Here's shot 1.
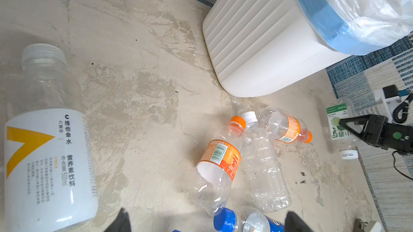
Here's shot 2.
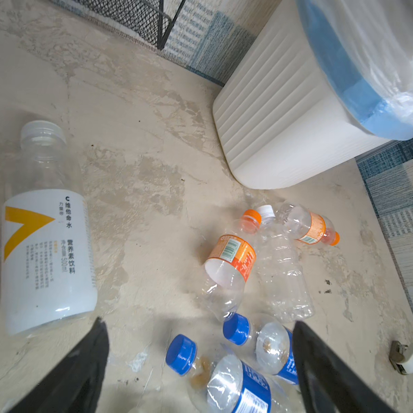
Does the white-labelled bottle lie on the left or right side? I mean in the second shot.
left

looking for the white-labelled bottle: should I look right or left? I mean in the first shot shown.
left

